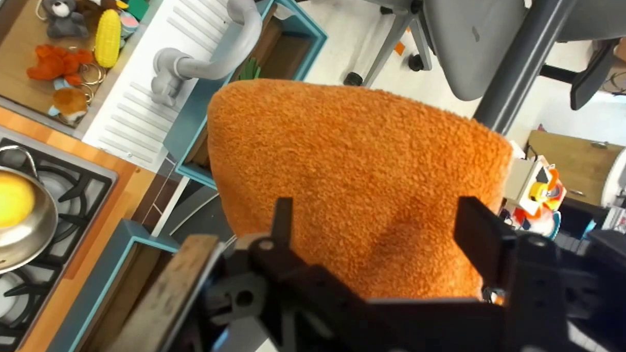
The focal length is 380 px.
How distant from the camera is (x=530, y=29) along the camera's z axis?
22.3 centimetres

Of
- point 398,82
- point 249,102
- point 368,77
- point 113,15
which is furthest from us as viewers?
point 398,82

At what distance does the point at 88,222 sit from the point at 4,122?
0.537 ft

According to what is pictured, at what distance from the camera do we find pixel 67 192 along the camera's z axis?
51.4 cm

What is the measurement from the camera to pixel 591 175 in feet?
6.697

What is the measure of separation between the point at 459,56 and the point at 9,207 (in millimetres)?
1054

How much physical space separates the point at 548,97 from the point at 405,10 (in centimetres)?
154.9

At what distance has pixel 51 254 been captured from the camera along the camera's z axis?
529 mm

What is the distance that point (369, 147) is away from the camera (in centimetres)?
20.3

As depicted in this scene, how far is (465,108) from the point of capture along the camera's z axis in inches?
74.95

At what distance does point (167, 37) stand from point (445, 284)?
532 millimetres

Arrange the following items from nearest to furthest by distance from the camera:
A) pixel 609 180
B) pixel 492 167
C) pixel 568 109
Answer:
pixel 492 167, pixel 609 180, pixel 568 109

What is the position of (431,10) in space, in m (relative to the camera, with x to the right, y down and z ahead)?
(0.310, -0.432, 0.982)

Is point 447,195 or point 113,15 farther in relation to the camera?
point 113,15

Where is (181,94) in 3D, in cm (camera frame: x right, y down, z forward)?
(-19.9, -12.3, 57.4)

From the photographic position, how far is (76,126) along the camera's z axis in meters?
0.574

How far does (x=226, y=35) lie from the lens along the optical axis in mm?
553

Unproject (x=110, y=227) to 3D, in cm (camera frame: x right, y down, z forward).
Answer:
(-31.0, 7.8, 58.2)

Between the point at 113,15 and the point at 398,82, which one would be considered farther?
the point at 398,82

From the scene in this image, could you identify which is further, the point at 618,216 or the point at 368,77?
the point at 618,216

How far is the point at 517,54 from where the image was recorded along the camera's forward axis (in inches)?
8.68

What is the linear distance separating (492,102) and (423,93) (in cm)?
156.4

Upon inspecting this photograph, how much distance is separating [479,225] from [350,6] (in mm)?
1355
